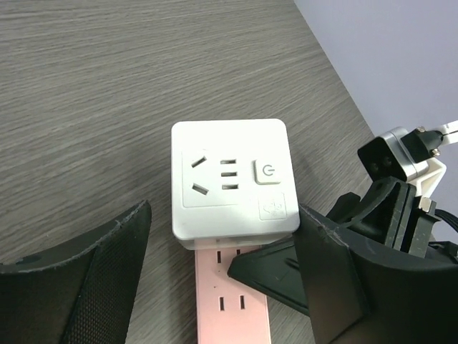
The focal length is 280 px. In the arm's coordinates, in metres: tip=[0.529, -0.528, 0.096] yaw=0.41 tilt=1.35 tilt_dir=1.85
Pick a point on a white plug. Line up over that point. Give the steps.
White plug: at (234, 197)
Where the gripper would land: (223, 208)
Error right in the image ≈ -0.008 m (measured in the arm's xy plane; from this camera angle, the point appears right of the landing spot)
Error up in the image ≈ -0.003 m
Image right, in the arm's axes = (cos(yaw), sin(yaw)) = (cos(0.41), sin(0.41)) = (0.917, 0.399)
Image up, in the arm's axes = (-sin(yaw), cos(yaw)) = (-0.399, 0.917)
Move = error right × image right + error up × image up = -0.008 × (0.917, 0.399) + (-0.003) × (-0.399, 0.917) = (-0.006, -0.006) m
Goal = tip + move = (0.529, -0.528) + (-0.006, -0.006) = (0.523, -0.534) m
Distance to move = √((-0.006)² + (-0.006)²) = 0.008 m
Lined up to begin with (within 0.02 m)? 0.008 < 0.02, so yes
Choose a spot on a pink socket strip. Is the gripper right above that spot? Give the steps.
Pink socket strip: at (232, 313)
Where the gripper would land: (223, 208)
Error right in the image ≈ 0.031 m
Error up in the image ≈ -0.053 m
Image right, in the arm's axes = (cos(yaw), sin(yaw)) = (cos(0.41), sin(0.41)) = (0.917, 0.399)
Image up, in the arm's axes = (-sin(yaw), cos(yaw)) = (-0.399, 0.917)
Move = error right × image right + error up × image up = 0.031 × (0.917, 0.399) + (-0.053) × (-0.399, 0.917) = (0.050, -0.036) m
Goal = tip + move = (0.529, -0.528) + (0.050, -0.036) = (0.579, -0.564) m
Distance to move = √(0.050² + (-0.036)²) = 0.062 m
Lined up (within 0.02 m)? 0.062 ≥ 0.02, so no
